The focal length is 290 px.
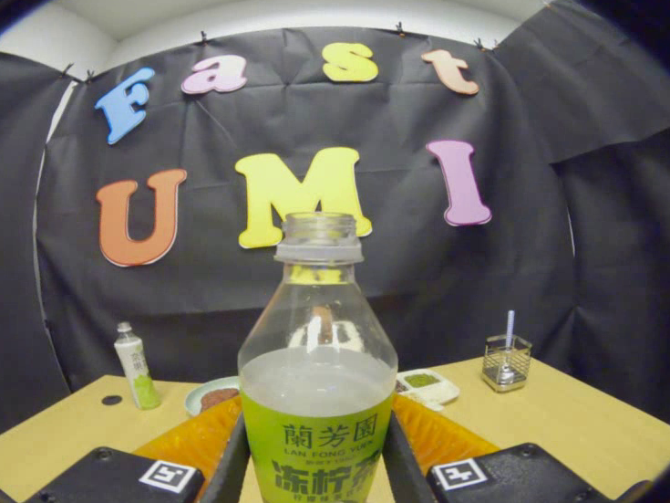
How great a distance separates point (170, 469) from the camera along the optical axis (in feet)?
0.17

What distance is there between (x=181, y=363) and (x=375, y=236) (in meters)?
0.65

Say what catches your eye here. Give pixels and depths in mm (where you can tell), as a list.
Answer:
- clear juice bottle (317, 373)
- straw (510, 330): 499 mm
- orange ribbed coaster (187, 442): 78 mm
- small green-labelled bottle (137, 367): 437 mm
- wooden table (565, 428)

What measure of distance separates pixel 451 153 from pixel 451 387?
2.372 ft

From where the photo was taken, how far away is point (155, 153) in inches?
28.75

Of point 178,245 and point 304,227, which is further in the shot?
point 178,245

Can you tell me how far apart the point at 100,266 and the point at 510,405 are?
106.6 centimetres

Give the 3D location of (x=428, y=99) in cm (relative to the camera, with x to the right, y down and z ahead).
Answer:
(31.8, -59.2, 81.9)

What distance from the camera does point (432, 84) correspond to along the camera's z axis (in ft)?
2.73

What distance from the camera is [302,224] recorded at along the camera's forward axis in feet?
0.36

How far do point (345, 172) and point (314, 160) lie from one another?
0.10m

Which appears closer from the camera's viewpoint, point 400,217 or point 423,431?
point 423,431

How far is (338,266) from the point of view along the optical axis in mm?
109

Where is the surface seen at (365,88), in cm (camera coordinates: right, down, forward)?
(10.7, -62.3, 82.3)

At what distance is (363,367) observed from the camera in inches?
3.72

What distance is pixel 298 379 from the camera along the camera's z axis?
8.8 centimetres

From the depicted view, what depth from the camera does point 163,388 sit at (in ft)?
1.77

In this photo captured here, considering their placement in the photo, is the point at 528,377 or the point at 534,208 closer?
the point at 528,377
